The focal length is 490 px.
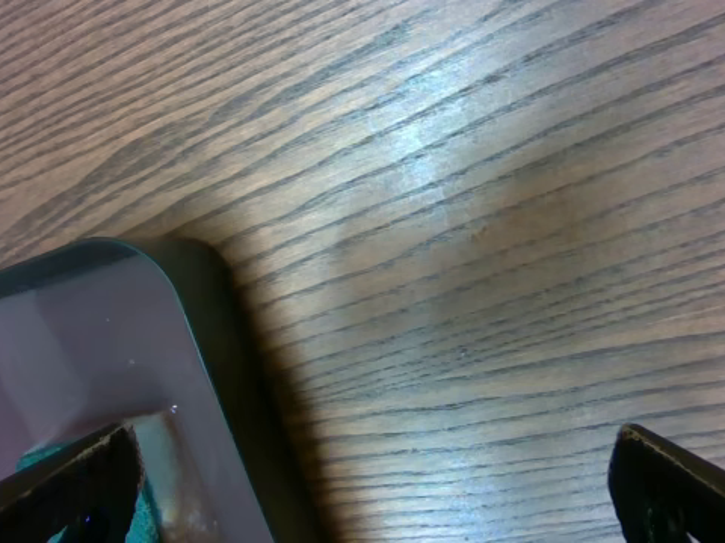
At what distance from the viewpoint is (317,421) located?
197 mm

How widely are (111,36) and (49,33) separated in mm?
27

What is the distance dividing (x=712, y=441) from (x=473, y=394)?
82mm

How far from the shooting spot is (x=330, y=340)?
18.7cm

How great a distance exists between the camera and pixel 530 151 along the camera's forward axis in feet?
0.510

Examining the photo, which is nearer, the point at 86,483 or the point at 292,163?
the point at 86,483

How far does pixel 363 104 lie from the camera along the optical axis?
0.164 meters

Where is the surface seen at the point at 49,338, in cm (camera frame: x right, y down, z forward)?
(-13.5, 2.9, 21.3)

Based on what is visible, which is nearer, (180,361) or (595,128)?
(595,128)

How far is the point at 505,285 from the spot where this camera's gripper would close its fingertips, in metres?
0.091

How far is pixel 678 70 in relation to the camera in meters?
0.141

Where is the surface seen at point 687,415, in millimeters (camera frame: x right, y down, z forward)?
(111, 49, 164)

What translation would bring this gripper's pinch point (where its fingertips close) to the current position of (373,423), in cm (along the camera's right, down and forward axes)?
(0.3, 2.5, 9.7)

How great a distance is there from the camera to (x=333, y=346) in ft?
0.615

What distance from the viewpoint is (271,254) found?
184mm

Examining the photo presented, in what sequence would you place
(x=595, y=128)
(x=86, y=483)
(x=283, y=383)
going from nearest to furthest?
(x=86, y=483)
(x=595, y=128)
(x=283, y=383)

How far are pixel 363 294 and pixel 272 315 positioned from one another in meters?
0.038

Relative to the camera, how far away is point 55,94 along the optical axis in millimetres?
189

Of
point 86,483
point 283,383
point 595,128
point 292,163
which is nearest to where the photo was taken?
point 86,483

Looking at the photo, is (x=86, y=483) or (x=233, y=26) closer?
(x=86, y=483)

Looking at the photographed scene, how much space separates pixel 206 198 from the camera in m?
0.185

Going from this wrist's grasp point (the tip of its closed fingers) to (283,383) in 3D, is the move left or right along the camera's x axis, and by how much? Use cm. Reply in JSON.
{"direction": "left", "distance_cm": 3.3}

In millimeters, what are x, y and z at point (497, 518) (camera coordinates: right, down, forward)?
(53, 96, 189)

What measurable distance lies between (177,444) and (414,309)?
12.0 cm

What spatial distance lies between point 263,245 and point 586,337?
12.0cm

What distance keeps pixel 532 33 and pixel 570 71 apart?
16mm

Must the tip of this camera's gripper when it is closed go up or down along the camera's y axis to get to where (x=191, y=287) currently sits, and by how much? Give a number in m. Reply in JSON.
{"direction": "up", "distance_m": 0.029}
